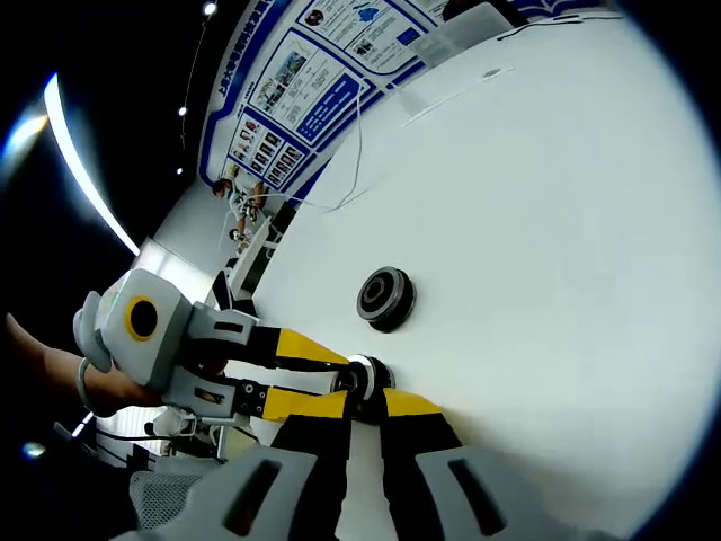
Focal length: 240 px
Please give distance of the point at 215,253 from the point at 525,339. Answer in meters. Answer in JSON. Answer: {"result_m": 4.634}
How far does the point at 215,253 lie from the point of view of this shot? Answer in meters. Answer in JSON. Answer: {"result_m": 3.743}
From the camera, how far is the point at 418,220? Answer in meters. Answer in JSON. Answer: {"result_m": 0.202}
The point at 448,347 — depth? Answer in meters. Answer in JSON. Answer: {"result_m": 0.119}
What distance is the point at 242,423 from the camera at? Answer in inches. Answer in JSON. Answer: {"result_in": 4.5}
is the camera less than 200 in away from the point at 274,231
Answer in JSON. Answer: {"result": true}
